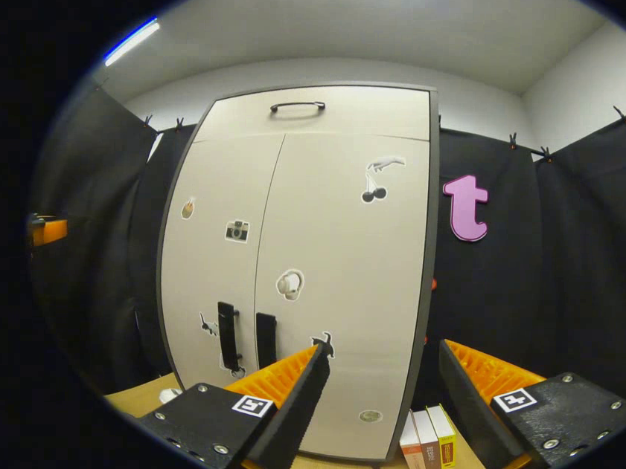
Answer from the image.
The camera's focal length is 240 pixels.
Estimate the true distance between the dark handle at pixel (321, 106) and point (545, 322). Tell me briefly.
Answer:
Approximately 100.9 cm.
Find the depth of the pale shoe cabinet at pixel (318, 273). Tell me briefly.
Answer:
34.0 cm, roughly.
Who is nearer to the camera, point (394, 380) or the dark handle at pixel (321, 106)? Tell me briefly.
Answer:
Should be point (394, 380).
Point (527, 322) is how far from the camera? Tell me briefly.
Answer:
51.8 cm from the camera.
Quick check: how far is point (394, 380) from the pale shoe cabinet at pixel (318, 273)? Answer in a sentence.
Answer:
They're about 23.7 cm apart.
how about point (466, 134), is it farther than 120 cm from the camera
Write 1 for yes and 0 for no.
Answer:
0
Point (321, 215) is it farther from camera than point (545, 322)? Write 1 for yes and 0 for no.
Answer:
0
